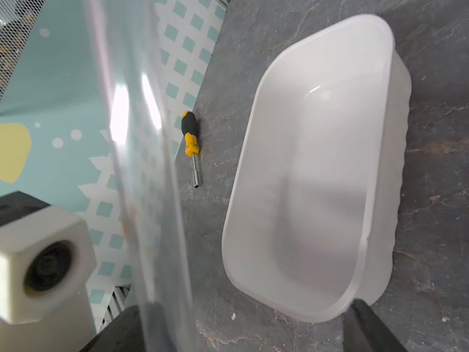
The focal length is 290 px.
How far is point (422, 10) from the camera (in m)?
0.29
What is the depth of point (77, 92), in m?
0.62
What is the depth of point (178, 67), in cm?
73.8
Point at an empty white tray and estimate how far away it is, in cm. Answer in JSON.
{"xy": [380, 133], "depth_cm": 21.2}
